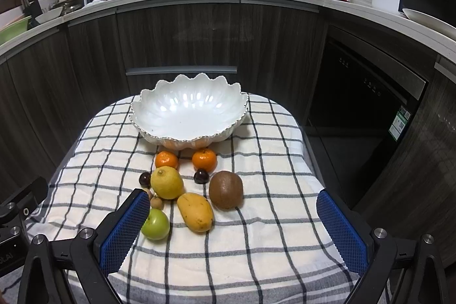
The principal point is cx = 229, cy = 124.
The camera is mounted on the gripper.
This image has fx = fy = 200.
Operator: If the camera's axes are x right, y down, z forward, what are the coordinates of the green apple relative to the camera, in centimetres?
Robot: (-11.0, 13.9, 25.0)
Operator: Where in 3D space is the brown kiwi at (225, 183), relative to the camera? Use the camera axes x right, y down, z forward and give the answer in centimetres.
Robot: (-1.2, 8.4, 31.2)
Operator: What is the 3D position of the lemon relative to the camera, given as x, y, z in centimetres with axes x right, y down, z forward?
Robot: (-10.4, 8.2, 30.1)
